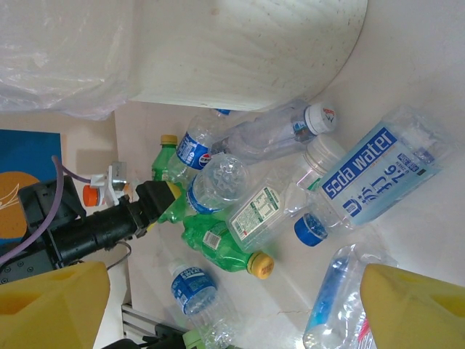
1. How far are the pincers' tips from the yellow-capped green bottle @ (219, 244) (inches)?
11.5 inches
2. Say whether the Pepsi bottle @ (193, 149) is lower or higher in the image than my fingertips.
higher
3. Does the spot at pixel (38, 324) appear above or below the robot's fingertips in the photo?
below
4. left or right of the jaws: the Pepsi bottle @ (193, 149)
left
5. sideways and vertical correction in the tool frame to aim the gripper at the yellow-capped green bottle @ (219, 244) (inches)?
0.8 inches to the left; 7.1 inches down
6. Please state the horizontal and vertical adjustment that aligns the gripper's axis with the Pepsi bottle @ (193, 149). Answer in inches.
2.4 inches to the left; 3.5 inches down
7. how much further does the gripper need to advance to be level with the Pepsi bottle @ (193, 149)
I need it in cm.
33.3 centimeters
